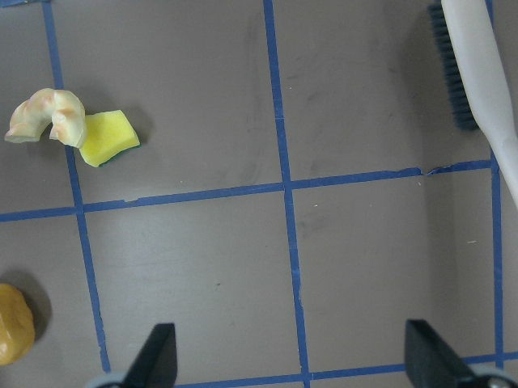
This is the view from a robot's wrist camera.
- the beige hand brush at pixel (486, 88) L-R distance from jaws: 21 cm right
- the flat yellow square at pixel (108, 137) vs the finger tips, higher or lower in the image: higher
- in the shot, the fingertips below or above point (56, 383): above
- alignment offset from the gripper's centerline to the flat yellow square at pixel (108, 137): 18 cm left, 10 cm up
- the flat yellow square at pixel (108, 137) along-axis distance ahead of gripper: 26 cm
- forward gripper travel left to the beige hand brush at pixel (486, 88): 22 cm
